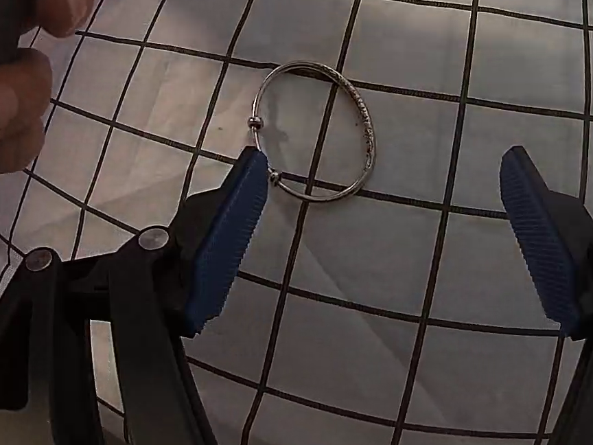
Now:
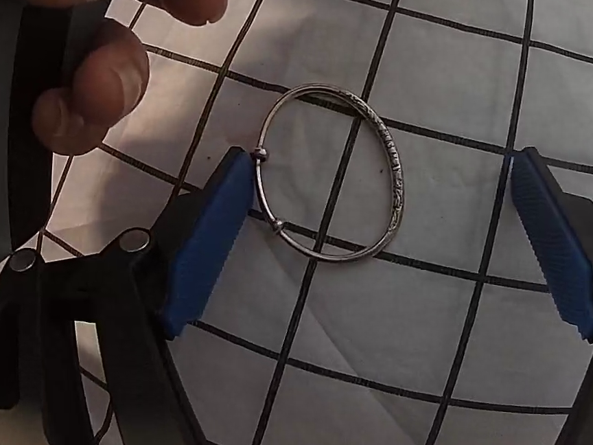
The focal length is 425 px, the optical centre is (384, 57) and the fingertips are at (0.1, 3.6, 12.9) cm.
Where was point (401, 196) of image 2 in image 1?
[373, 143]
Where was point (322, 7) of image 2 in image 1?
out of view
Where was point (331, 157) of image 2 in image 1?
[315, 116]
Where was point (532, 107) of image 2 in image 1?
[483, 62]
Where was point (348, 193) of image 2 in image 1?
[329, 144]
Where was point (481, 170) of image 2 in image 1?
[440, 116]
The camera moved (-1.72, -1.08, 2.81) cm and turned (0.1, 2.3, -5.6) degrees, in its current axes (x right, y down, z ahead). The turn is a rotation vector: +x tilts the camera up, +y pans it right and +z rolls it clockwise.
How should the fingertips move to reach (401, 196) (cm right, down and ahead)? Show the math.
In image 1: (373, 143)
Lens distortion: too large to triangulate
Depth: about 11.5 cm
Right of the camera = (x - centre x) * depth / focal length = (401 - 384) * 11.5 / 425 = 0.5 cm
Down from the camera = (y - centre y) * depth / focal length = (196 - 57) * 11.5 / 425 = 3.8 cm
From the fingertips = (right, down, depth) - fingertips = (0.5, 3.8, 11.5) - (0.1, 3.6, 12.9) = (0.4, 0.2, -1.4) cm
Between the fingers? yes
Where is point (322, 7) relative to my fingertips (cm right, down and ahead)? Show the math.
In image 1: out of view, so can't triangulate
Depth: about 14.5 cm
Right of the camera = (x - centre x) * depth / focal length = (322 - 384) * 14.5 / 425 = -2.1 cm
Down from the camera = (y - centre y) * depth / focal length = (7 - 57) * 14.5 / 425 = -1.7 cm
From the fingertips = (right, down, depth) - fingertips = (-2.1, -1.7, 14.5) - (0.1, 3.6, 12.9) = (-2.2, -5.3, 1.6) cm
Between the fingers? no
